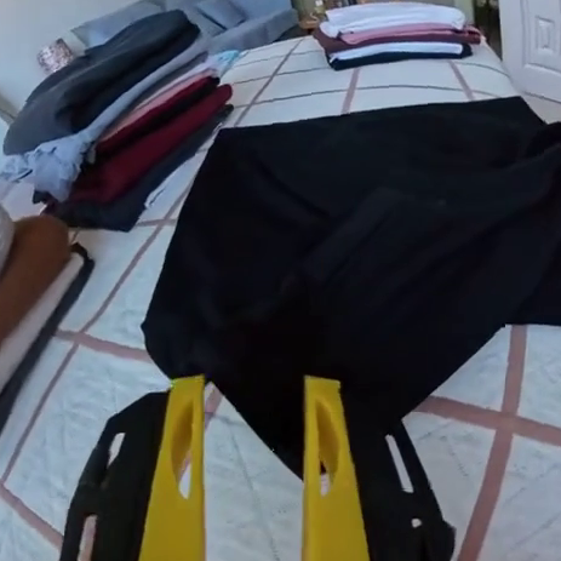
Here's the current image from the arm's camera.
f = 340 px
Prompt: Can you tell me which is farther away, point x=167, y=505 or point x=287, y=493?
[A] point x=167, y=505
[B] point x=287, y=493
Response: B

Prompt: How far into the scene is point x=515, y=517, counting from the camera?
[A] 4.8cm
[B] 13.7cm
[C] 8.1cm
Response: B

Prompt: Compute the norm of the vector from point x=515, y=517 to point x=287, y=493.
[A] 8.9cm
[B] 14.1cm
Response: B

